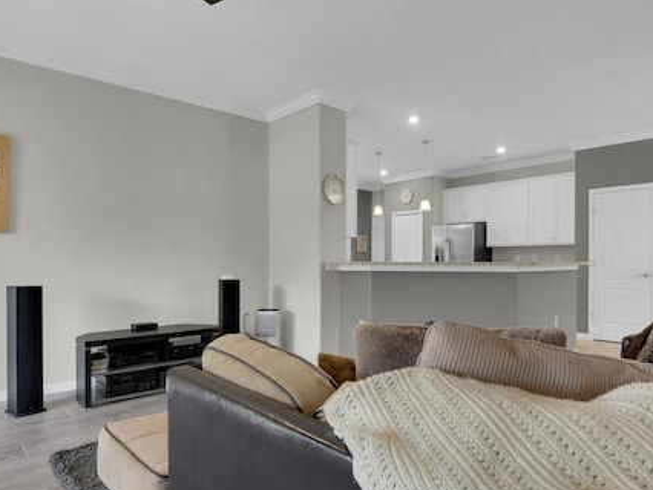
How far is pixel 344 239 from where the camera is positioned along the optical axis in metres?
4.81

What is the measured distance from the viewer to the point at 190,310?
4.47 meters

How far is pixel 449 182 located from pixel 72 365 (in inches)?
258

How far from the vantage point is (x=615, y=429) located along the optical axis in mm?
649

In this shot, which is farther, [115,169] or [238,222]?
[238,222]

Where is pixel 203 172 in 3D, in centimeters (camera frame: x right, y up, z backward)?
(-120, 70, -460)

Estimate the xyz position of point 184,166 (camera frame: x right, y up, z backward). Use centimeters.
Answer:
(-134, 74, -448)

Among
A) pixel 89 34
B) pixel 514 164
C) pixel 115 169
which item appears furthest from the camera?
pixel 514 164

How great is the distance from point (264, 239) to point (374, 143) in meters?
2.19

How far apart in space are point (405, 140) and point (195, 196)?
2.90 m

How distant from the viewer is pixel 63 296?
3.71 m

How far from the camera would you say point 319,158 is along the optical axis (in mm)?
4520

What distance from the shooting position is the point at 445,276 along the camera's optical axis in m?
4.30

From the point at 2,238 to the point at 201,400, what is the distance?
3.18 m

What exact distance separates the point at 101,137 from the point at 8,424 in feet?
7.58

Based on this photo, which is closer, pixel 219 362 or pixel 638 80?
pixel 219 362

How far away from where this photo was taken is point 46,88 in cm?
374

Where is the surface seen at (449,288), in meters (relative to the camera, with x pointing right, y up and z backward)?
(1.12, -0.40, -4.26)

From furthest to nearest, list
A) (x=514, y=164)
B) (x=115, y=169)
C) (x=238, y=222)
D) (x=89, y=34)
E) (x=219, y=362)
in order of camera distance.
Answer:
1. (x=514, y=164)
2. (x=238, y=222)
3. (x=115, y=169)
4. (x=89, y=34)
5. (x=219, y=362)

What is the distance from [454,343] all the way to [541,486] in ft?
1.25

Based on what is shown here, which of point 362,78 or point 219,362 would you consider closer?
point 219,362

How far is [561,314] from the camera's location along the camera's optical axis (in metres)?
4.69

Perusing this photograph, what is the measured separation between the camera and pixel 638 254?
5749 millimetres
